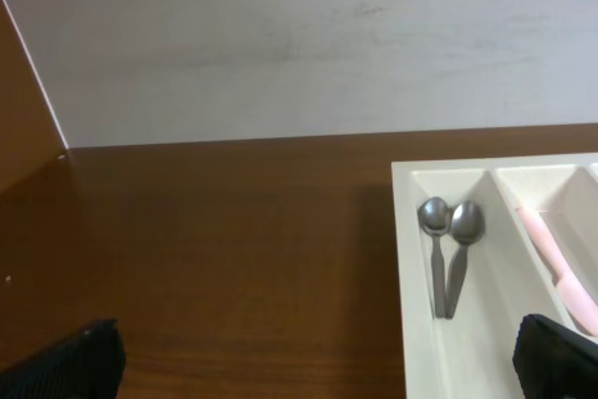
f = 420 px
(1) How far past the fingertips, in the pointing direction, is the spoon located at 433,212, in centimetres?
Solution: 27.7
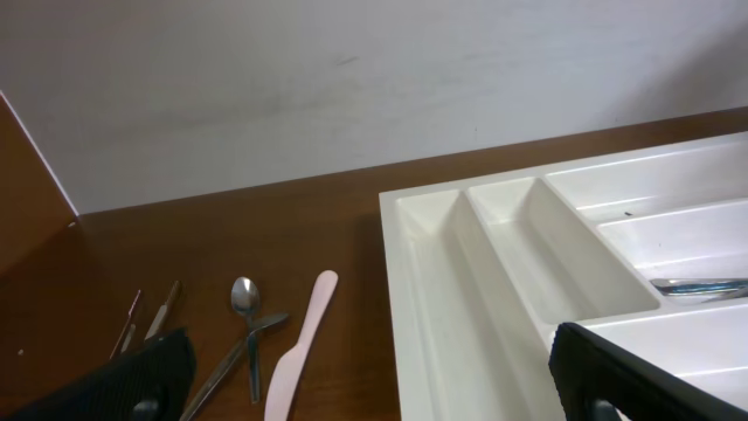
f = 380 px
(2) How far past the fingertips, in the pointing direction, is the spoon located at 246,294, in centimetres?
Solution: 22.3
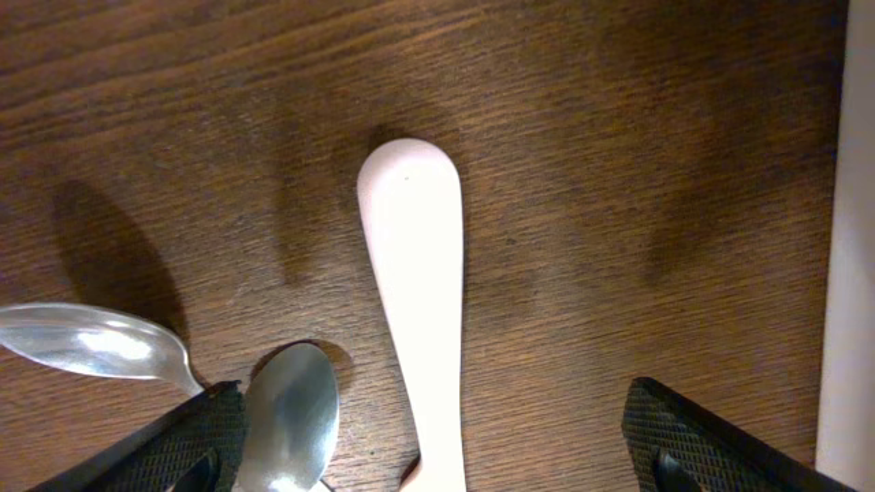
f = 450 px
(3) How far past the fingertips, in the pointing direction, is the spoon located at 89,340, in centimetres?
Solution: 1.2
